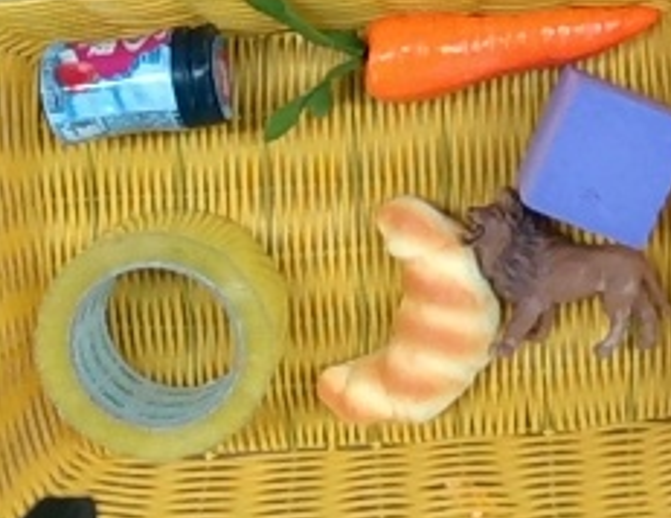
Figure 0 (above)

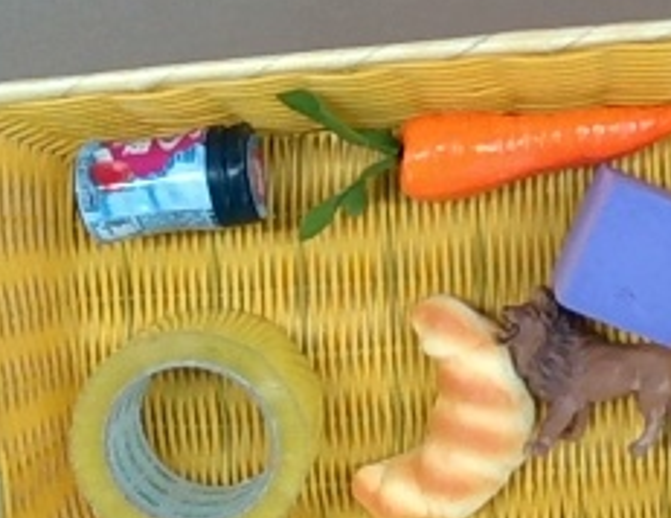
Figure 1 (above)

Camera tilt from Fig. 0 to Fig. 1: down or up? up
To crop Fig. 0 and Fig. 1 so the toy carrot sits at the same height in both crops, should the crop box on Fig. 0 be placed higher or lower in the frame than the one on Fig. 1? higher
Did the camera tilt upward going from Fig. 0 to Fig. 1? yes
